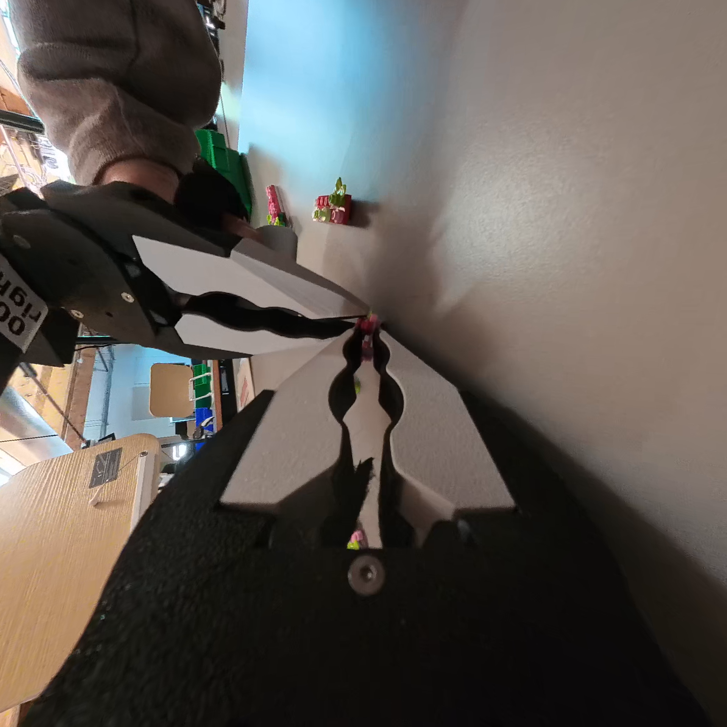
Let me know the depth of the spot at pixel (622, 325). Give it in inches. Roughly is fine. Use a full sentence.
The camera is separated from the spot at pixel (622, 325) by 3 inches.
Using depth, how far is the spot at pixel (642, 535) from the spot at pixel (637, 160), in inches? Roughly is fine. Use a full sentence.
In the real scene, the spot at pixel (642, 535) and the spot at pixel (637, 160) are separated by 3 inches, point to point.
depth from camera for the spot at pixel (168, 476)
Give it in inches. Roughly is fine. Use a full sentence.
The spot at pixel (168, 476) appears at a camera distance of 124 inches.
Range to the spot at pixel (175, 259), in inches? Roughly is fine. Tell me briefly.
The depth of the spot at pixel (175, 259) is 5 inches.
What's the range from the camera to the spot at pixel (19, 431), in inches? Roughly is fine. Tell me briefly.
The spot at pixel (19, 431) sits 137 inches from the camera.
